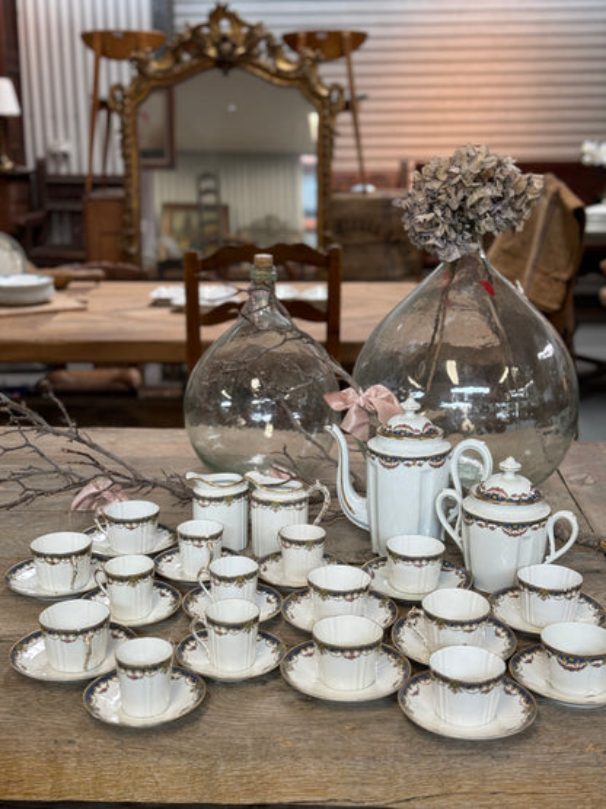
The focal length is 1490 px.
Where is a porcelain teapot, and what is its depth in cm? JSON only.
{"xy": [402, 475], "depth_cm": 191.7}
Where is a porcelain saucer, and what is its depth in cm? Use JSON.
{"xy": [496, 729], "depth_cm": 158.5}
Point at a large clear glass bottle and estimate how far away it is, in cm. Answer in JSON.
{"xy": [479, 363], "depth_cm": 207.7}
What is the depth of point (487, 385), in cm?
206.8
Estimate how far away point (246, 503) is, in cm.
199.2
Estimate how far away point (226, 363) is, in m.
2.178
